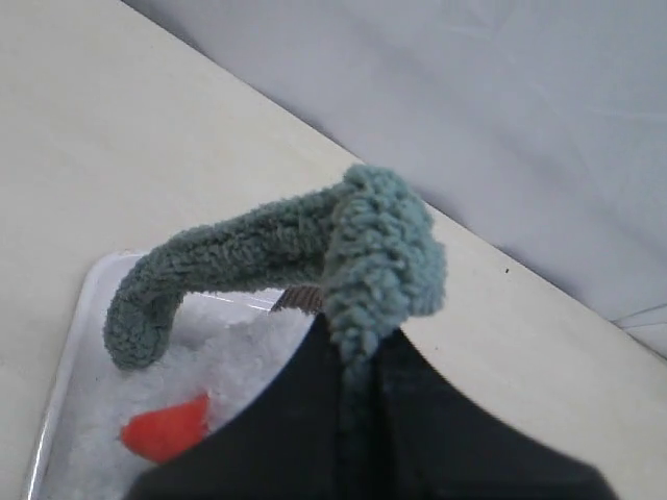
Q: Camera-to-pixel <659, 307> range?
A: Close to 65.4 cm.
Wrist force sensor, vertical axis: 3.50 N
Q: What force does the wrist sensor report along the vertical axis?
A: 3.50 N
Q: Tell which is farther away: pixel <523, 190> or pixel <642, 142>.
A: Pixel <523, 190> is farther.
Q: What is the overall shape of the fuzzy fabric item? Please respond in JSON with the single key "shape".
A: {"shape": "long, bent strip"}
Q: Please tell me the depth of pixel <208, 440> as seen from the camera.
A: Its depth is about 6.7 cm.
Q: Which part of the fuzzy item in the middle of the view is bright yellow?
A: None; it is greyish green.
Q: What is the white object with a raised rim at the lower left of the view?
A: It is a shallow tray or container.
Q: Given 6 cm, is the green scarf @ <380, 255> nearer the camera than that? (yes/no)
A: No.
